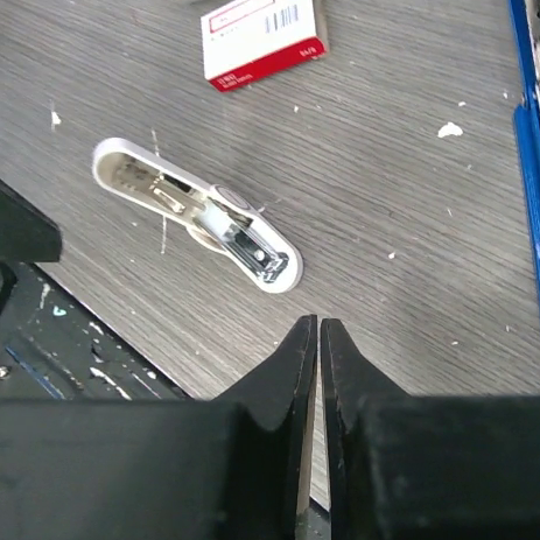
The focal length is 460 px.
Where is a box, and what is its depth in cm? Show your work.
Location: (270, 30)
Edges: (204, 54), (320, 10)
Apparent span = √((320 - 204)² + (54 - 10)²) = 124 px
True span ≈ 6.8 cm
Distance from the camera = focal length × true span / apparent span = 460 × 6.8 / 124 = 25.2 cm
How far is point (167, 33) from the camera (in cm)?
28.4
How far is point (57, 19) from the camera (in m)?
0.328
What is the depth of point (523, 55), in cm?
17.7
